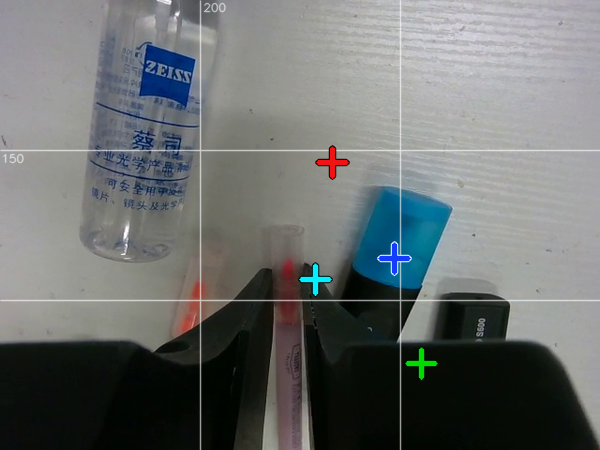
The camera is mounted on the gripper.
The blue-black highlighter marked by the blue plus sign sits 5.1 in from the camera.
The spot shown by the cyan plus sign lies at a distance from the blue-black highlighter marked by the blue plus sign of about 1.1 in.
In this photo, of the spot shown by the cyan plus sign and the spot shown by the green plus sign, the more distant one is the spot shown by the cyan plus sign.
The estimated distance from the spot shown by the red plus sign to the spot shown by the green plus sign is 4.3 in.
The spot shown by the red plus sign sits 5.3 in from the camera.
